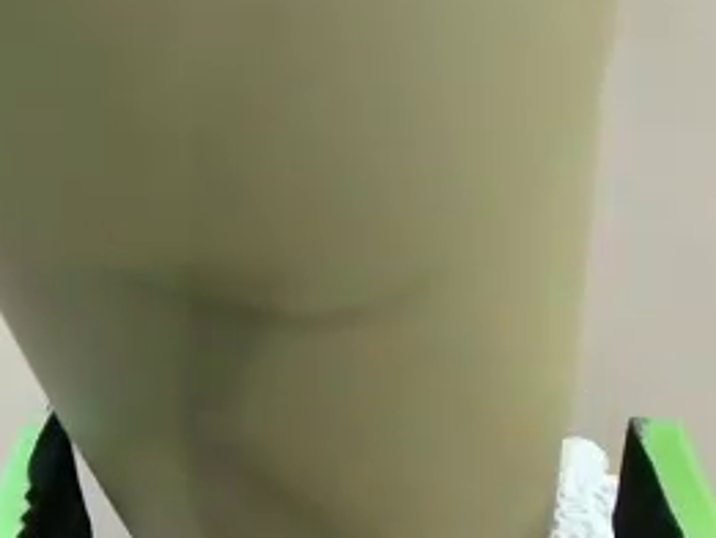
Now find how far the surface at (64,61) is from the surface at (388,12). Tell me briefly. Just about 2.1 cm.
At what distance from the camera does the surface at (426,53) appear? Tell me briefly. Estimated at 6.3 cm.
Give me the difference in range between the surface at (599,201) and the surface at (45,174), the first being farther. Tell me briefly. About 19.2 cm further away.
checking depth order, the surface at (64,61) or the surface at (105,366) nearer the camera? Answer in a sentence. The surface at (64,61) is closest.
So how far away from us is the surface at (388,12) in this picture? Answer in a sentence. That's 6.0 cm.
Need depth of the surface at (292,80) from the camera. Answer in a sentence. It's 6.2 cm away.
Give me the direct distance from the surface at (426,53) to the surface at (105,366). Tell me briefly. Just about 4.1 cm.
